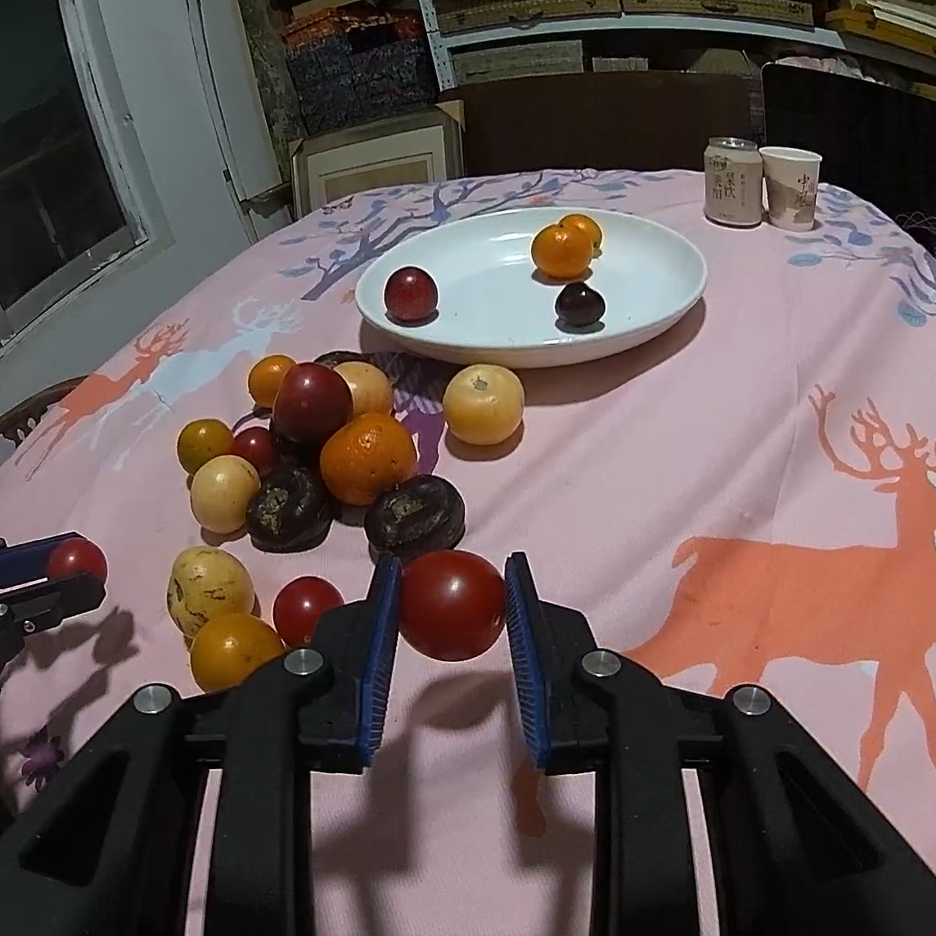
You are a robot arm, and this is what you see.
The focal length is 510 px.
If this scene were split into depth-ordered layers for compositing, would the layer for the orange @ (371, 453) sit below the layer for the paper cup? -> no
If the paper cup and the orange @ (371, 453) swapped places, would the paper cup end up closer to the camera than it is now? -> yes
A point one quarter of the way from the paper cup toward the dark fruit @ (411, 290) lies on which side of the paper cup, left or right? -> left
A curtain is lowered over the photo from its top edge. Which of the orange @ (371, 453) or the paper cup gets covered first? -> the paper cup
If you ran np.fliplr on the photo, which side would the paper cup appear on, left or right? -> left
